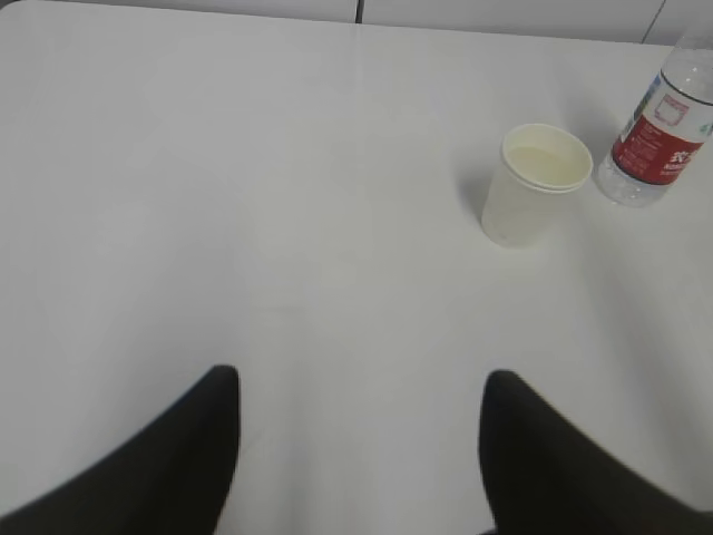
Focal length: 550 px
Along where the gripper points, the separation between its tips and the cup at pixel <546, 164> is 12.1 in.
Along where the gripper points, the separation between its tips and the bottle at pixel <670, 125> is 13.1 in.
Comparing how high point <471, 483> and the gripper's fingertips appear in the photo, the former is lower.
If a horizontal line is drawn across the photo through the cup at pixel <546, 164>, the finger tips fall below it.
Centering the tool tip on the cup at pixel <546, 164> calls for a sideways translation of 5.4 in right.
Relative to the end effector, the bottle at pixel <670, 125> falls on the right.
